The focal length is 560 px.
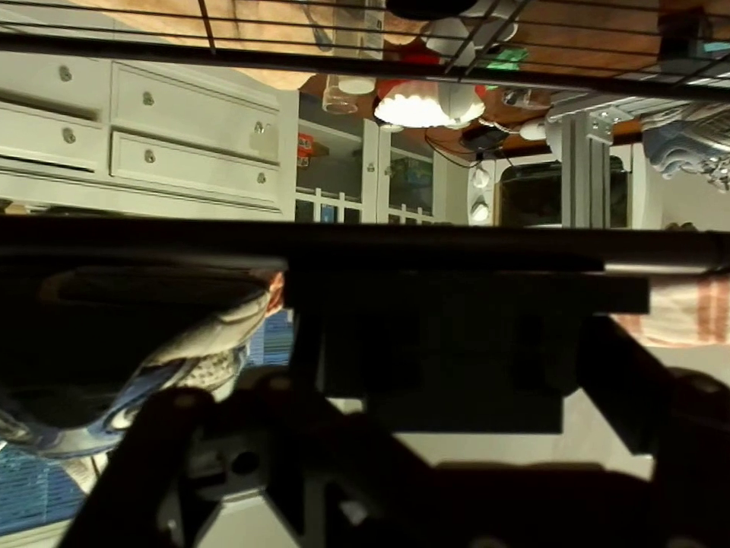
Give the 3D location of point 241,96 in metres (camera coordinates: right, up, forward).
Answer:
(-0.445, 0.640, 1.996)

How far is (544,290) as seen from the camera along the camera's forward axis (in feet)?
0.487

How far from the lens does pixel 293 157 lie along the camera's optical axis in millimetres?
2187

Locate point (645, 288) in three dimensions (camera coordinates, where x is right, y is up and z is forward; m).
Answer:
(0.074, -0.004, 0.150)

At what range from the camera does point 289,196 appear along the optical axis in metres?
2.181

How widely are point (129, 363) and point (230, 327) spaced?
0.124ft

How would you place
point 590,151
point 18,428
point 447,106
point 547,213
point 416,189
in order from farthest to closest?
1. point 416,189
2. point 547,213
3. point 590,151
4. point 447,106
5. point 18,428

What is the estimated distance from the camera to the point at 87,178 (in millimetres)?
1637

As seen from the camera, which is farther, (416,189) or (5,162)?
(416,189)

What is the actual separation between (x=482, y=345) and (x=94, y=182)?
174.8 cm

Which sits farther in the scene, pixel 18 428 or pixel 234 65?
pixel 234 65

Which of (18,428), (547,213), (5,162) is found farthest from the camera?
(5,162)

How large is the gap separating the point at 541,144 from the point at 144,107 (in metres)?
1.227

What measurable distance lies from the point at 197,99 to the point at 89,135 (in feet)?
1.295

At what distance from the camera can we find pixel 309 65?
1.440 feet

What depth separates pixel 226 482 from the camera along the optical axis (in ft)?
0.374

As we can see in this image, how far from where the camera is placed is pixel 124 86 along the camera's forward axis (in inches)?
66.64

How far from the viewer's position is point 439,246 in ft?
0.544

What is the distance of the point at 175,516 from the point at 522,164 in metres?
1.252

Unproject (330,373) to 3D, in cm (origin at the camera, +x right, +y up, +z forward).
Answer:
(-0.9, -2.7, 15.0)

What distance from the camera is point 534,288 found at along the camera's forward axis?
0.148 metres

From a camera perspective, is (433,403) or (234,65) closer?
(433,403)

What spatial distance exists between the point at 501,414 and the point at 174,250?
100mm
